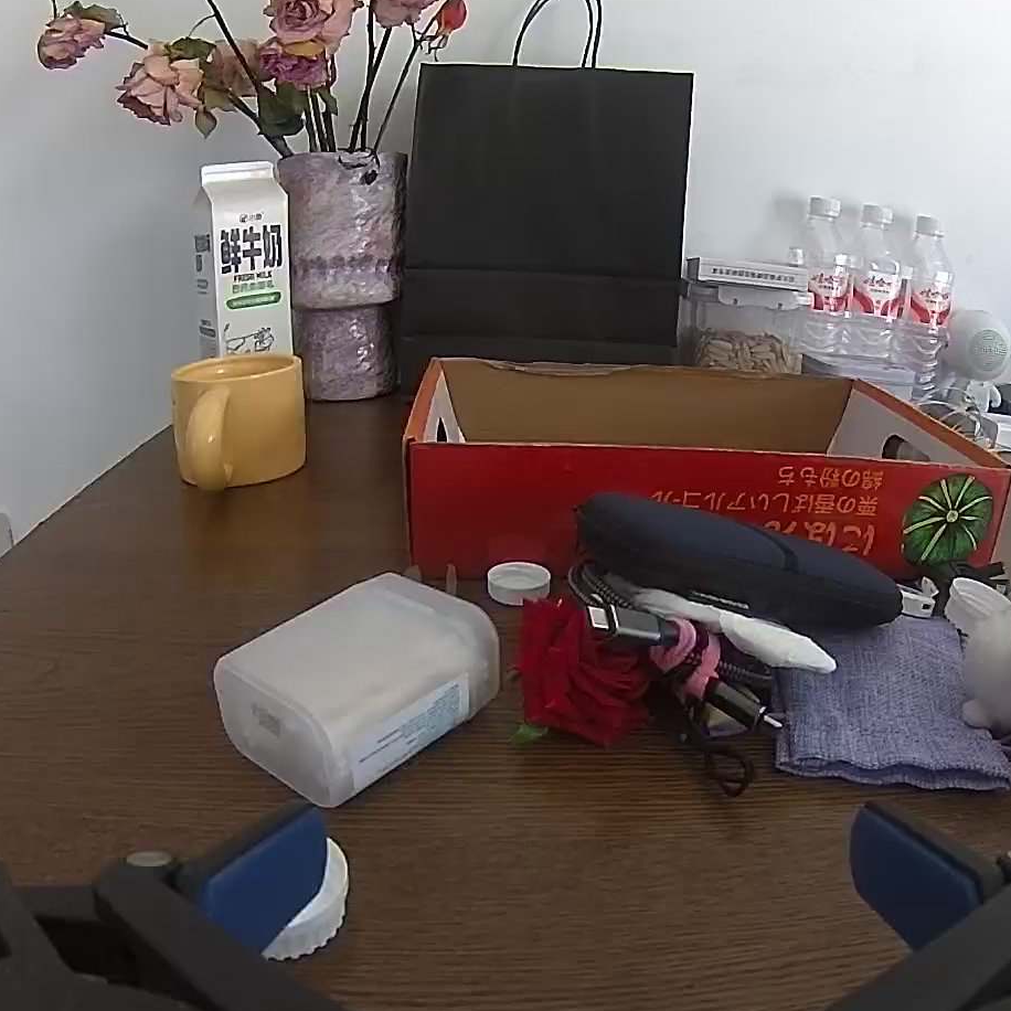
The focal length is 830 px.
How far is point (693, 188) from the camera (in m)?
0.771
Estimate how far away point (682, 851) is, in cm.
24.4
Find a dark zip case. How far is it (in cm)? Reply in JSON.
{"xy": [737, 557], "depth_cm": 30.1}
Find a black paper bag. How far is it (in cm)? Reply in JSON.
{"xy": [546, 211], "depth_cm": 67.7}
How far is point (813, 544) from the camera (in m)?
0.341
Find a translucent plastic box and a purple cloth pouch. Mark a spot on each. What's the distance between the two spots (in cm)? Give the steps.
Translucent plastic box: pixel (359, 680), depth ≈ 25.7 cm
Purple cloth pouch: pixel (893, 706), depth ≈ 30.2 cm
Gap in the image plane ≈ 19.2 cm
Depth gap = 30.2 - 25.7 = 4.5 cm
Straight-line distance = √(gap in the image plane² + depth gap²) = √(19.2² + 4.5²) = 19.7 cm
